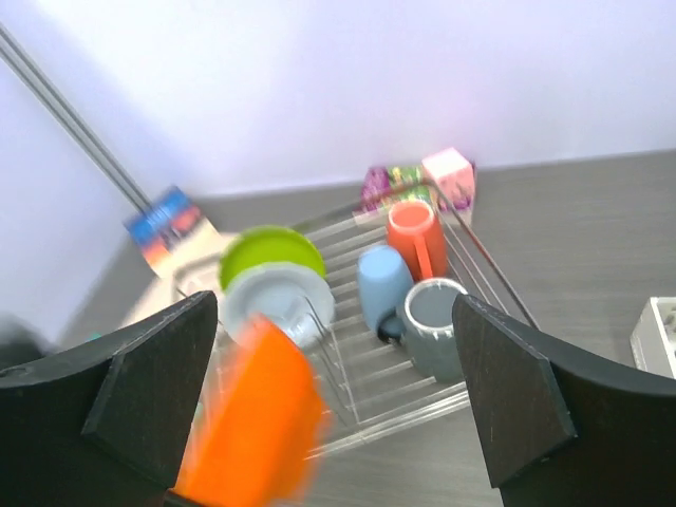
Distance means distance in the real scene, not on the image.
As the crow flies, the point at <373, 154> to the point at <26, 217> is 65.8 centimetres.
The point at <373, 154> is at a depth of 77.2 centimetres.
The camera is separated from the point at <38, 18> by 70.1 centimetres.
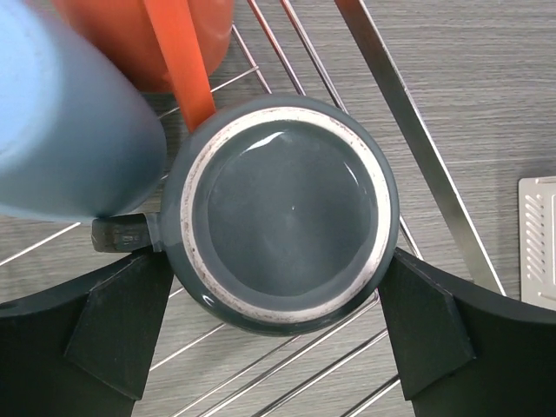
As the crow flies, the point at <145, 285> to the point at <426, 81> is 22.5 centimetres.
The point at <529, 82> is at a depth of 24.9 centimetres.
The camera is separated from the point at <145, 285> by 11.5 centimetres.
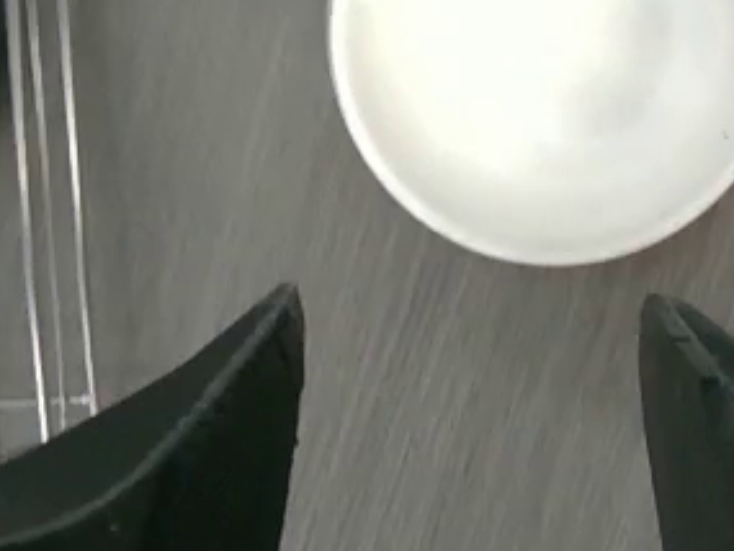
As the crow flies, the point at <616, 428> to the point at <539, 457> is 2.6 centimetres.
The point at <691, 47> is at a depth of 22.6 centimetres.
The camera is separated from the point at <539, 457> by 30.8 centimetres.
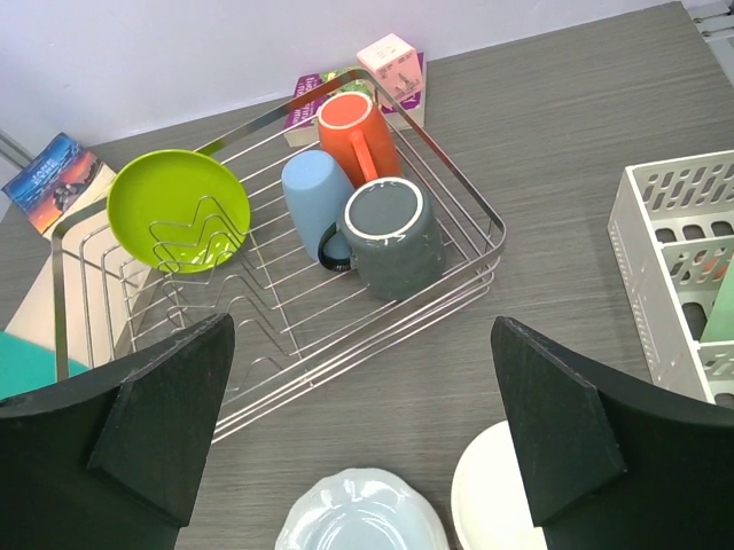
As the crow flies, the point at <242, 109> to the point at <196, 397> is 71.2 centimetres.
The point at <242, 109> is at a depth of 74.0 centimetres.
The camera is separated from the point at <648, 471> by 6.6 centimetres.
